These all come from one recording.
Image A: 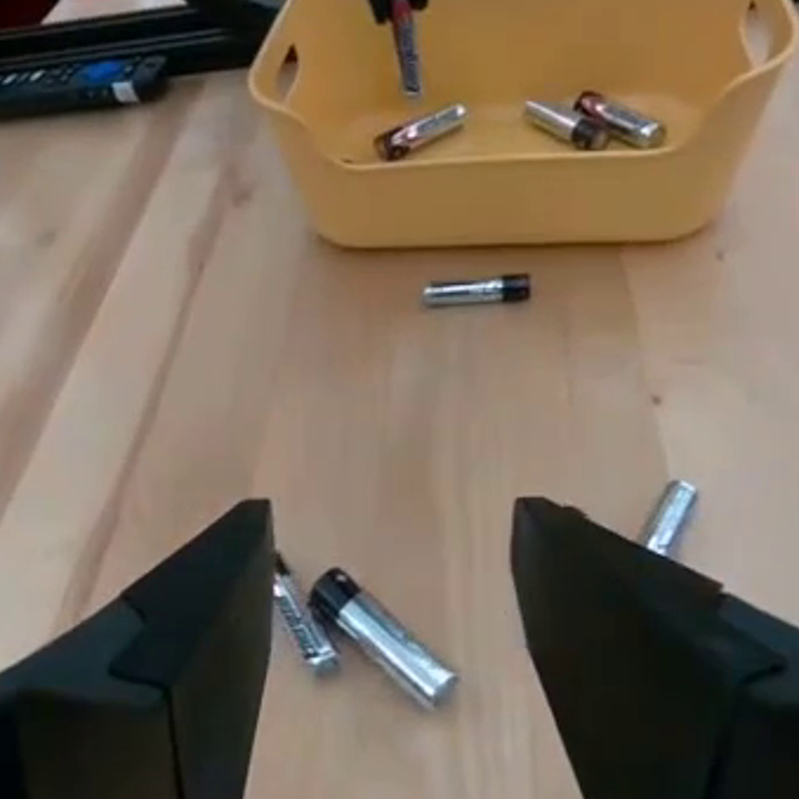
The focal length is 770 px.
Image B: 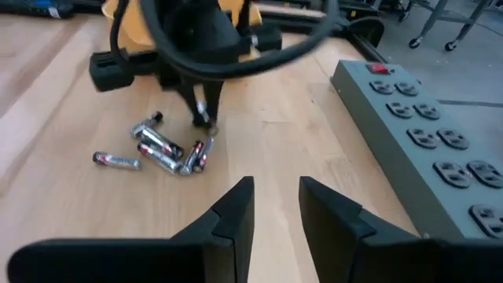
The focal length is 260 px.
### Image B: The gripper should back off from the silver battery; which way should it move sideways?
right

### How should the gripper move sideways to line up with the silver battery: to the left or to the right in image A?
right

